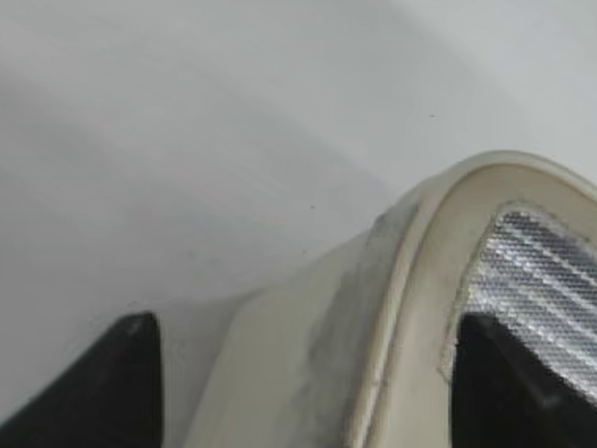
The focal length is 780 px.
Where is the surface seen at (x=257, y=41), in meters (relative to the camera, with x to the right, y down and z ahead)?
(-0.019, -0.082, 0.346)

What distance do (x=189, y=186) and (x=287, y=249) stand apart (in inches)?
1.90

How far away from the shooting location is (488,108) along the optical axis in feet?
1.221

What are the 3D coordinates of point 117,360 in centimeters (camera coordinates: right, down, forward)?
(-2.3, 1.7, 10.0)

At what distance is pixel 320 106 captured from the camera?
0.347 meters

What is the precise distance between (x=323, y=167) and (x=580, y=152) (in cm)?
13.3

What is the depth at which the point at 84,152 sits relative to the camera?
0.311 m

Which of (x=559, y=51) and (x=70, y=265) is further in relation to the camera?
(x=559, y=51)

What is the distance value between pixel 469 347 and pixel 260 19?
26.8cm

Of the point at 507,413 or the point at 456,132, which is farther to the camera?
the point at 456,132

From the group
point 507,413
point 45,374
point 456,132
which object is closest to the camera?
point 507,413

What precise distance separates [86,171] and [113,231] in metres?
0.027

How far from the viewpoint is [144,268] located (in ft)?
1.001

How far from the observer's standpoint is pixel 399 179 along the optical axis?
348 millimetres

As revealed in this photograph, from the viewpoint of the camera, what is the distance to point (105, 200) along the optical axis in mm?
308

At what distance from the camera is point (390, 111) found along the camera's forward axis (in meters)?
0.356

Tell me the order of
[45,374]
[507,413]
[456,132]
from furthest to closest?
[456,132], [45,374], [507,413]

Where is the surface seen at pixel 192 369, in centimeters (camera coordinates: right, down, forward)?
(-4.0, 5.5, 30.0)

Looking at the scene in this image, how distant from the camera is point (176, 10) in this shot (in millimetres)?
340

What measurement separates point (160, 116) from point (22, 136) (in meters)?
0.055

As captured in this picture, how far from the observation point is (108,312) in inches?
11.70

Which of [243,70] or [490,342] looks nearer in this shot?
[490,342]

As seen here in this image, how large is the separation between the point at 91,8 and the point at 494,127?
193 millimetres
